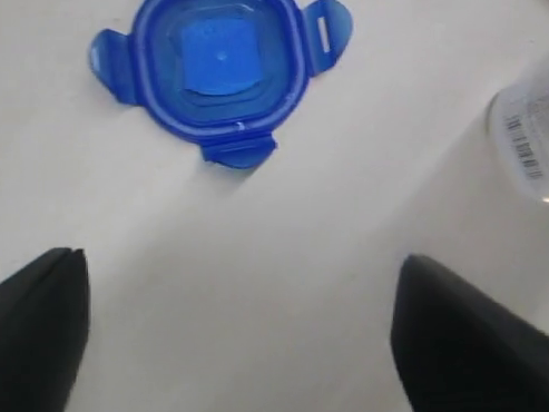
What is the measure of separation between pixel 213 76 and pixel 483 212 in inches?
5.66

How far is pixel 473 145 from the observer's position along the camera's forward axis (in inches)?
10.70

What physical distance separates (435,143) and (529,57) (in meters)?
0.068

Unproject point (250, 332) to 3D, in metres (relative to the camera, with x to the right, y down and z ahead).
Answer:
(-0.011, 0.056, 0.250)

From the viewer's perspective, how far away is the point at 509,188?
0.272m

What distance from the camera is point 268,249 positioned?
254 mm

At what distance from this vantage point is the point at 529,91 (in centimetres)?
24.1

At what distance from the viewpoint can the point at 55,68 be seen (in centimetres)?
25.0

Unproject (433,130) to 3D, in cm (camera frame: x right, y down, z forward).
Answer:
(7.8, -3.7, 27.0)

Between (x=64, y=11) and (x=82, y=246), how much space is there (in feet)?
0.369

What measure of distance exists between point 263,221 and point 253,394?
0.250 ft

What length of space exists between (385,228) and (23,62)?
18.6cm

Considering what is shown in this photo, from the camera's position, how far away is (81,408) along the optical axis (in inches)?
9.35

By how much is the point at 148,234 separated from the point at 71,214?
0.035m

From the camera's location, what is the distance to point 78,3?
10.06 inches

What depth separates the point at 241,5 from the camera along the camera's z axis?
255mm

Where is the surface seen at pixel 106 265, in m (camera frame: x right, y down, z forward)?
(-0.075, 0.027, 0.244)

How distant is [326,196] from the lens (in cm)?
26.0
